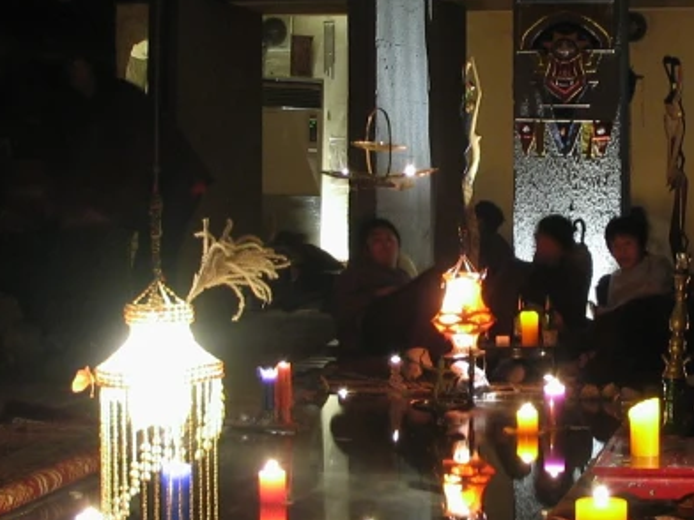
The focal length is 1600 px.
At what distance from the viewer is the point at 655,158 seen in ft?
53.2

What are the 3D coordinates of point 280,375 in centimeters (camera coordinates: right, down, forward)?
(-37, 64, 891)

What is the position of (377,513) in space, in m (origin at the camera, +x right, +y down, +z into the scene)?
(0.13, 1.05, 6.64)

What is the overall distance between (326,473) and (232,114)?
623cm

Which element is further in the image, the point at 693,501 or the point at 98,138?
the point at 98,138

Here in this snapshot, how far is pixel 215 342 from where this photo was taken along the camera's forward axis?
1335 centimetres

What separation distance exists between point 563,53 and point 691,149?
13.3 ft

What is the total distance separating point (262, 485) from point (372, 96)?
21.5 ft

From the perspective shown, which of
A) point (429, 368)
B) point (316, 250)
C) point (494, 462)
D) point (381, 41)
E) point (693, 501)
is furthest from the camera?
point (316, 250)

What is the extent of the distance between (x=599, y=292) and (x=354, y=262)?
185 cm

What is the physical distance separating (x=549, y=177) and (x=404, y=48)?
60.3 inches

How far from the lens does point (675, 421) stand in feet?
22.9

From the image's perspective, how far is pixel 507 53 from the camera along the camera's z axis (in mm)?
16721

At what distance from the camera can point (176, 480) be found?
5.96 m

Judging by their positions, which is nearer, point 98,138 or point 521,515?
point 521,515

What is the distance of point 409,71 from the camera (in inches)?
500

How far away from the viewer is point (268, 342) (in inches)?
551

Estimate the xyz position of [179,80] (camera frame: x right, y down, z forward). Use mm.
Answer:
(-1314, -1415, 12774)

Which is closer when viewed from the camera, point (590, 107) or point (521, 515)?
point (521, 515)

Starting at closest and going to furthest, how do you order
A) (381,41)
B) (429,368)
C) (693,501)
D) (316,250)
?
1. (693,501)
2. (429,368)
3. (381,41)
4. (316,250)

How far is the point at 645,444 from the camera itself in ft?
20.0

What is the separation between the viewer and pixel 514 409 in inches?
370

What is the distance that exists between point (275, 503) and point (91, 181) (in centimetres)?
725
